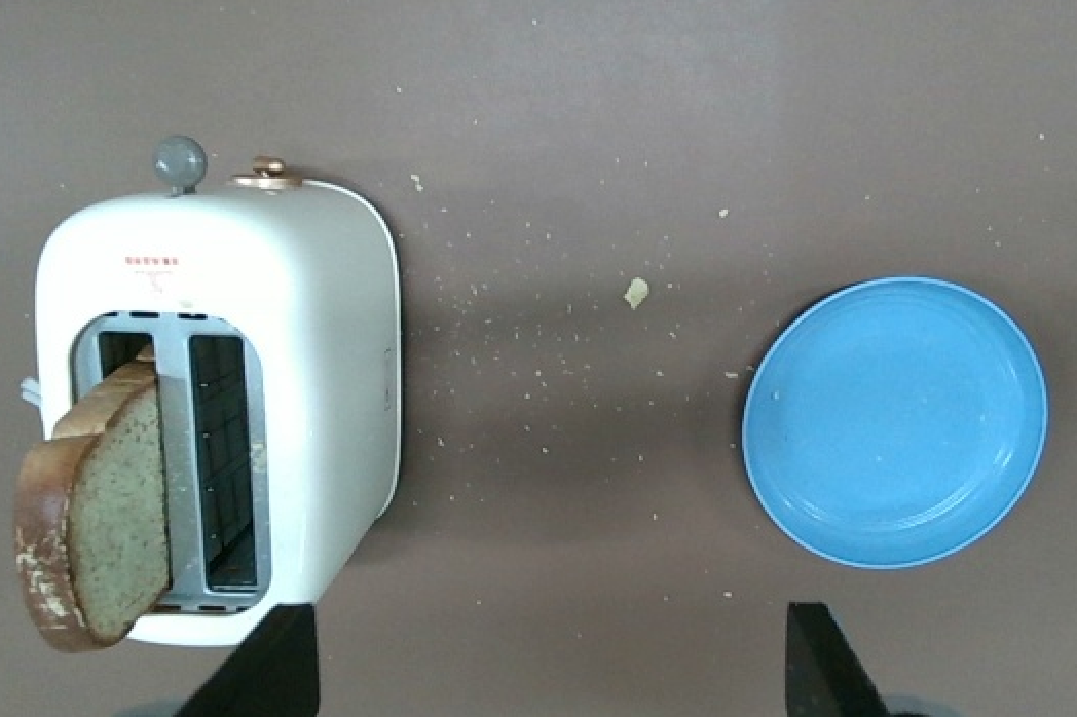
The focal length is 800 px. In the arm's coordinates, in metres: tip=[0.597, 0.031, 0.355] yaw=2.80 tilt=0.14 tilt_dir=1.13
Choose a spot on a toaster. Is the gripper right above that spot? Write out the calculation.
Toaster: at (257, 284)
Going straight down, the gripper lands at: (595, 290)
Error right in the image ~ -0.147 m
Error up in the image ~ 0.036 m
Image right, in the arm's axes = (cos(yaw), sin(yaw)) = (cos(2.80), sin(2.80)) = (-0.942, 0.335)
Image up, in the arm's axes = (-sin(yaw), cos(yaw)) = (-0.335, -0.942)
Move = error right * image right + error up * image up = -0.147 * (-0.942, 0.335) + 0.036 * (-0.335, -0.942) = (0.126, -0.083) m
Target = tip + move = (0.597, 0.031) + (0.126, -0.083) = (0.723, -0.052) m
Distance to move = sqrt(0.126**2 + (-0.083)**2) = 0.151 m
Lined up (within 0.02 m)? 0.151 >= 0.02, so no
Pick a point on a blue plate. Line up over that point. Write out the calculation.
Blue plate: at (897, 403)
Going straight down, the gripper lands at: (595, 290)
Error right in the image ~ 0.199 m
Error up in the image ~ -0.079 m
Image right, in the arm's axes = (cos(yaw), sin(yaw)) = (cos(2.80), sin(2.80)) = (-0.942, 0.335)
Image up, in the arm's axes = (-sin(yaw), cos(yaw)) = (-0.335, -0.942)
Move = error right * image right + error up * image up = 0.199 * (-0.942, 0.335) + (-0.079) * (-0.335, -0.942) = (-0.161, 0.141) m
Target = tip + move = (0.597, 0.031) + (-0.161, 0.141) = (0.436, 0.172) m
Distance to move = sqrt((-0.161)**2 + 0.141**2) = 0.214 m
Lined up to begin with (within 0.02 m)? 0.214 >= 0.02, so no
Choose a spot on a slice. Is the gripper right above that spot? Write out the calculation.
Slice: at (89, 510)
Going straight down, the gripper lands at: (595, 290)
Error right in the image ~ -0.200 m
Error up in the image ~ -0.044 m
Image right, in the arm's axes = (cos(yaw), sin(yaw)) = (cos(2.80), sin(2.80)) = (-0.942, 0.335)
Image up, in the arm's axes = (-sin(yaw), cos(yaw)) = (-0.335, -0.942)
Move = error right * image right + error up * image up = -0.200 * (-0.942, 0.335) + (-0.044) * (-0.335, -0.942) = (0.203, -0.026) m
Target = tip + move = (0.597, 0.031) + (0.203, -0.026) = (0.800, 0.005) m
Distance to move = sqrt(0.203**2 + (-0.026)**2) = 0.205 m
Lined up (within 0.02 m)? 0.205 >= 0.02, so no
